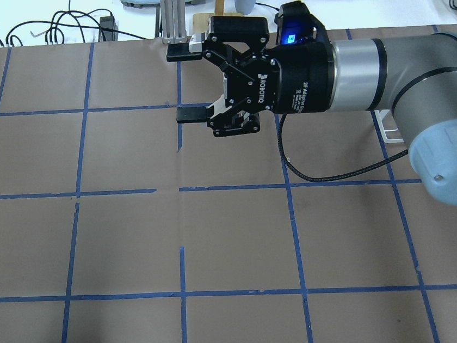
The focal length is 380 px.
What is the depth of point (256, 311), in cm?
76.7
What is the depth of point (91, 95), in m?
1.01
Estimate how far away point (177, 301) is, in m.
0.78
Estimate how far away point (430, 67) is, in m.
0.36
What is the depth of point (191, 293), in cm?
78.3
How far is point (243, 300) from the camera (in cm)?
77.2
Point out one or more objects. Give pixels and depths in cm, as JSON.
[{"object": "aluminium frame post", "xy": [173, 12], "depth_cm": 97.3}]
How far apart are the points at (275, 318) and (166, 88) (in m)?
0.62
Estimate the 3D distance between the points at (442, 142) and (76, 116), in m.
0.83
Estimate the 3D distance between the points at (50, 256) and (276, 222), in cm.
50.2
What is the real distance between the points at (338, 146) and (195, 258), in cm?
43.8
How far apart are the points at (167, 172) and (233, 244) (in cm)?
23.0
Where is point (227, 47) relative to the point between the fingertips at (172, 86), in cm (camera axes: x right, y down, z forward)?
5.8, -3.1, -3.8
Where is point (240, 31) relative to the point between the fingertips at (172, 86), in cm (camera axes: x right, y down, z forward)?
6.5, -3.1, -7.4
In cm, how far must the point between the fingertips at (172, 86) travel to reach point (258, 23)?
11.5
